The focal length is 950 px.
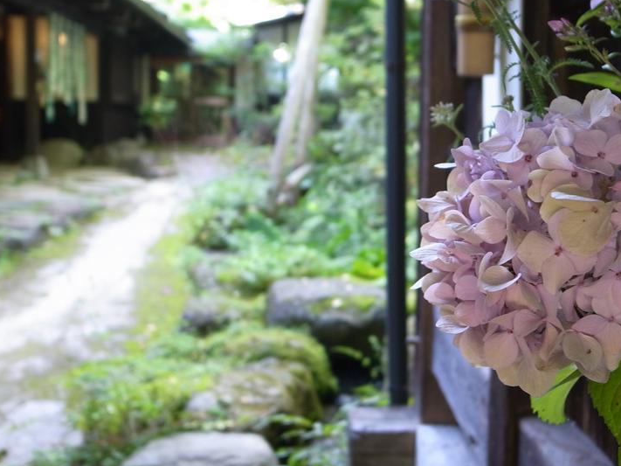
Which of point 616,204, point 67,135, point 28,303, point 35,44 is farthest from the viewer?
point 67,135

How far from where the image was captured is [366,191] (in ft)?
38.0

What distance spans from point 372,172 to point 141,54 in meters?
15.0

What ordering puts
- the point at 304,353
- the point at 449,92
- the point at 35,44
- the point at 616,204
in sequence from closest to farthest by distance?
the point at 616,204 → the point at 449,92 → the point at 304,353 → the point at 35,44

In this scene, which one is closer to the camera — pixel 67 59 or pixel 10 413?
pixel 10 413

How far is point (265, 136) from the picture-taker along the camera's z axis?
815 inches

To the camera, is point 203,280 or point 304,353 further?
point 203,280

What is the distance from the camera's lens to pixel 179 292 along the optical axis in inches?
355

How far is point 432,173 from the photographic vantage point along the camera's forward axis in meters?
4.04

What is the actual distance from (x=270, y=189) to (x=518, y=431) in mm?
10147

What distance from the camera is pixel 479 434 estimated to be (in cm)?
312

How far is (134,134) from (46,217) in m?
13.1

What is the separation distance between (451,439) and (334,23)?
12.2 meters

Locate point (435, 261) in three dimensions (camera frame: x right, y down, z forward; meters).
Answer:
(0.10, 0.02, 0.79)

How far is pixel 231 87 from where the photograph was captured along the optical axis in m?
27.3

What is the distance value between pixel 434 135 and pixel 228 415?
6.77ft

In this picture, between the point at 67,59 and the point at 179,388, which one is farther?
the point at 67,59

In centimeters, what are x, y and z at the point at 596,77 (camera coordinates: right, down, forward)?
(37, -20, 119)

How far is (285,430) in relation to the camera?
17.5 feet

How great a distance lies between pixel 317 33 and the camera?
42.0ft

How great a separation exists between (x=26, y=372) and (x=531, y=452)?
16.2ft

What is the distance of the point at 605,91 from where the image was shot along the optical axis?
0.79 metres

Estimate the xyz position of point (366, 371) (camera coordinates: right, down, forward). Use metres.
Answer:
(0.43, 1.06, 7.27)
